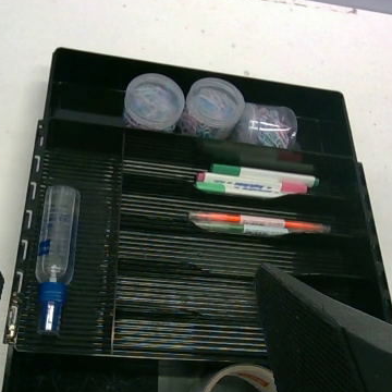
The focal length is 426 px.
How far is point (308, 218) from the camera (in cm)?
45.2
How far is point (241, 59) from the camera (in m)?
0.541
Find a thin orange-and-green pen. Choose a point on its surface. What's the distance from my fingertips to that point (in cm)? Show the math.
Where the fingertips would meet: at (122, 294), depth ≈ 14.8 cm
Thin orange-and-green pen: at (260, 221), depth ≈ 43.2 cm
Ahead = object depth − fingertip depth = 43.2 − 14.8 = 28.4 cm
Right of the fingertips ≈ 12.5 cm
Down from the fingertips ≈ -2.7 cm
Distance = √(ahead² + right² + down²) = √(28.4² + 12.5² + (-2.7)²) = 31.1 cm
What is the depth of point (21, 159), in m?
0.426
